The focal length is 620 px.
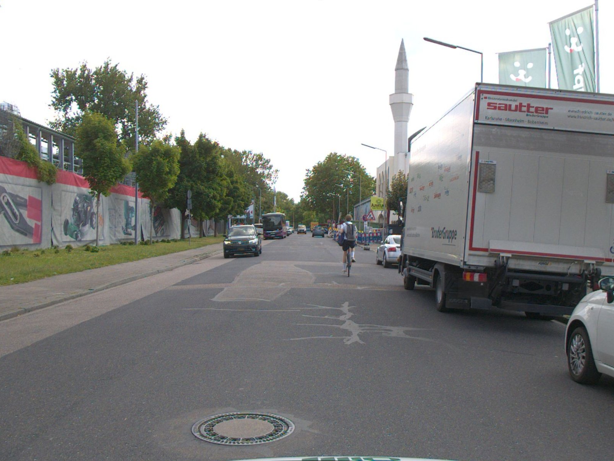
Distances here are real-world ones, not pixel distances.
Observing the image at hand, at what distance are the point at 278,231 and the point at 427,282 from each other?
65427 mm

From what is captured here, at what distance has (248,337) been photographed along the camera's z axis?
8462mm

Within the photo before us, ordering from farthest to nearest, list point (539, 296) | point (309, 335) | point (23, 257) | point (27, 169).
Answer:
point (27, 169) > point (23, 257) > point (539, 296) > point (309, 335)

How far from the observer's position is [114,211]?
41469 mm

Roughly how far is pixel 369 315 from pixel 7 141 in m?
22.2

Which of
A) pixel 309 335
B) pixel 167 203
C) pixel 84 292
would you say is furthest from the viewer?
pixel 167 203

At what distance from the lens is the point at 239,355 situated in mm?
7262

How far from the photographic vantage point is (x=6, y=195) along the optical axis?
88.6 ft

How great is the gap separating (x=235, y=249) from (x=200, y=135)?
22682 millimetres

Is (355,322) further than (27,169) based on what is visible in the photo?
No

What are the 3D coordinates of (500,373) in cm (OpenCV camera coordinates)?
(209, 147, 665)

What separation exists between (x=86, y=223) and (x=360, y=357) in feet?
106

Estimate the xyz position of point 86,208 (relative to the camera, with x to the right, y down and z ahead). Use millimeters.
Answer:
(-13002, -1238, 36743)

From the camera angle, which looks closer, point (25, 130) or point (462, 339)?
point (462, 339)

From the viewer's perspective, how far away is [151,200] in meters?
42.5

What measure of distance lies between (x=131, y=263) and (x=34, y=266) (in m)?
5.48

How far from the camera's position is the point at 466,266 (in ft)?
31.8

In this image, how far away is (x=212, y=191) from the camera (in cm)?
5276

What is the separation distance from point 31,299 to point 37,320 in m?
3.23

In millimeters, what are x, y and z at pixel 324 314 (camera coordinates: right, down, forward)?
(295, 1393, 10742)

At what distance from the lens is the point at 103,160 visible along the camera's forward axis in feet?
105

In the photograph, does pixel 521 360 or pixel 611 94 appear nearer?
pixel 521 360

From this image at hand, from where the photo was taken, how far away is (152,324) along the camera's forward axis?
32.3ft
